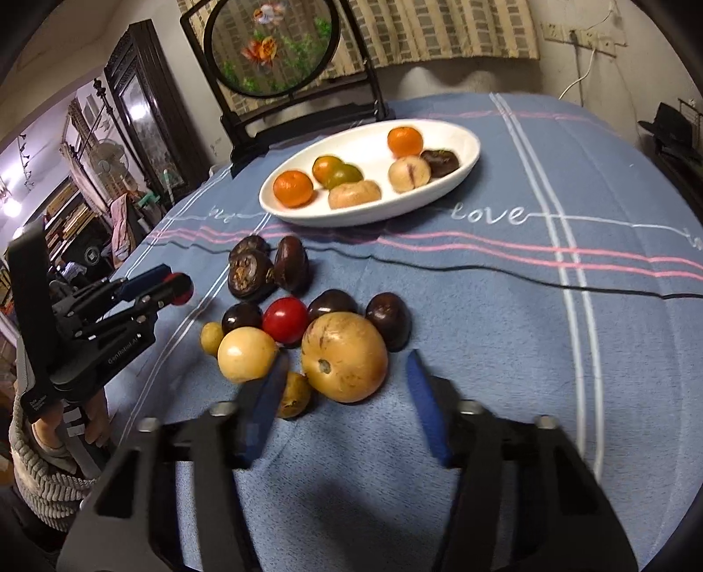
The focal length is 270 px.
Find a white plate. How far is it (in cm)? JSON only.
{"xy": [362, 145], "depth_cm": 35.5}
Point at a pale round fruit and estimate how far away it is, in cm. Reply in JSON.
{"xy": [342, 350], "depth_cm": 11.9}
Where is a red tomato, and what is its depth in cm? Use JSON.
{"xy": [286, 316], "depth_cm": 16.2}
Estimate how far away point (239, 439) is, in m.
0.06
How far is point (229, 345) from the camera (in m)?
0.14
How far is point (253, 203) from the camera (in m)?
0.36
